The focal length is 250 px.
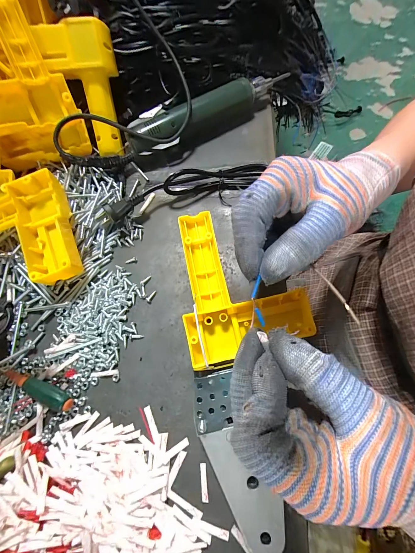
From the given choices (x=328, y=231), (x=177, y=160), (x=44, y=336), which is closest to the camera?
(x=328, y=231)

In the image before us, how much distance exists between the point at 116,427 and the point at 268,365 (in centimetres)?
17.4

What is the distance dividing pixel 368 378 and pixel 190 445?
19.3 centimetres

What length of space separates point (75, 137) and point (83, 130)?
0.72 inches

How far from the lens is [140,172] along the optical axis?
13.28 inches

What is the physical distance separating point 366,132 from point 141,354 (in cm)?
168.7

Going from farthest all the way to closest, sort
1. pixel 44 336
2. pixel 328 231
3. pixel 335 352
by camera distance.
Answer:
1. pixel 335 352
2. pixel 44 336
3. pixel 328 231

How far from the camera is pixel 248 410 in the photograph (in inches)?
4.92

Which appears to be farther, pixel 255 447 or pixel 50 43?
pixel 50 43

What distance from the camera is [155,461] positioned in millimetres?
212

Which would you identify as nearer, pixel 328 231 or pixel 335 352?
pixel 328 231

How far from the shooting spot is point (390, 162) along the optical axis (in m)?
0.179

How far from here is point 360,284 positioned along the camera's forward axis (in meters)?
0.286

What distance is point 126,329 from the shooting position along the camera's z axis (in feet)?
0.846

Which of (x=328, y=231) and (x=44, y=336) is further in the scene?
(x=44, y=336)

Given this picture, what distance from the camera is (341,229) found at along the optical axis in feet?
0.500

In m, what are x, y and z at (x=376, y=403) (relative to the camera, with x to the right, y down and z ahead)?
(0.081, 0.061, 0.119)

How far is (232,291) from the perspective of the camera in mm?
269

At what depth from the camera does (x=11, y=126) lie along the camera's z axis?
0.901 feet

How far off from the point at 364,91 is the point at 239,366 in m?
2.019

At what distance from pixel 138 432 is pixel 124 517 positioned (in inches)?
2.22

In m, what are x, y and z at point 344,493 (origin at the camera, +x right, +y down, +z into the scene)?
(0.059, 0.094, 0.107)

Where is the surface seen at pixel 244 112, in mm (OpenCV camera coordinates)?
(52, -233, 354)
